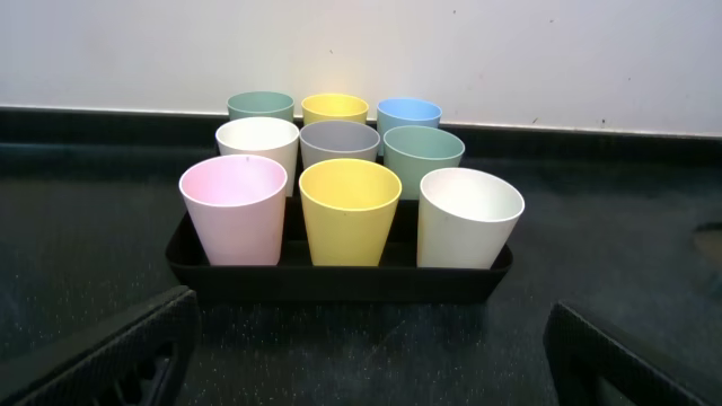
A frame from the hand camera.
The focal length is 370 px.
[request] How far to the left or right of where the gripper is pointing is the pink cup at (235, 209)? No need to be exact.
[reply] Left 3 in.
[request] Based on this wrist cam shot, is the yellow cup at (349, 211) left of where the TCP is now? True or false?
[reply] True.
[request] How far are the tips of the gripper jaws from the tray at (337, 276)? No need to be exact.
[reply] 7 in.
[request] how much further does the gripper need to advance to be level with the yellow cup at (349, 211)
No need to be exact.
[reply] 6 in.
[request] Would the gripper still be short of the pink cup at (235, 209) after advancing 4 in in the direction it points? True or false?
[reply] True.
